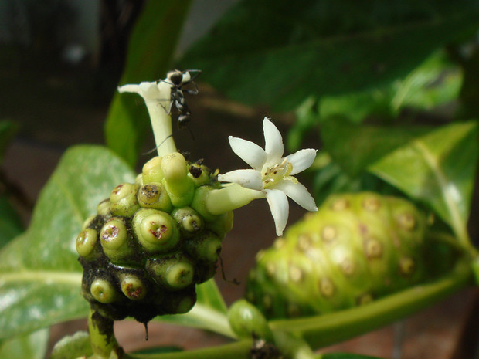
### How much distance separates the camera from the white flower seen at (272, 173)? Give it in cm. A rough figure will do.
Around 11 centimetres.

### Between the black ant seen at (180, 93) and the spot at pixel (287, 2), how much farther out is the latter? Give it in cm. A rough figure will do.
Around 9 centimetres.

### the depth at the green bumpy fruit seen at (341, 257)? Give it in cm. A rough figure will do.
Around 15 centimetres.

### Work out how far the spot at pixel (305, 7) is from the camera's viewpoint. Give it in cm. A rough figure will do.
Around 21 centimetres.

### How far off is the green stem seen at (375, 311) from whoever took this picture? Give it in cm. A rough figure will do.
Around 14 centimetres.

